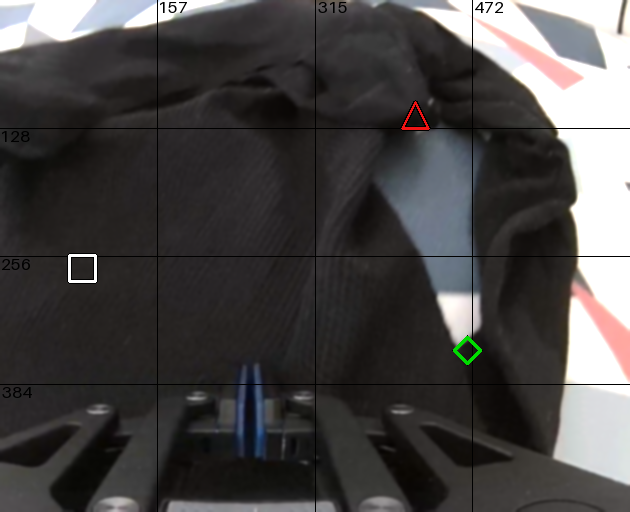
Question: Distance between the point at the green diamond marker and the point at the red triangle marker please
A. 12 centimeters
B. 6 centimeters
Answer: A

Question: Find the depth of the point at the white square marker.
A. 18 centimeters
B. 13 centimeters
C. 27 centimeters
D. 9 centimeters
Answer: A

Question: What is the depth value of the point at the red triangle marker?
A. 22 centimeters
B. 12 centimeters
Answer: A

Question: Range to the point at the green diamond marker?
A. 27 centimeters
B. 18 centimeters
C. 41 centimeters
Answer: B

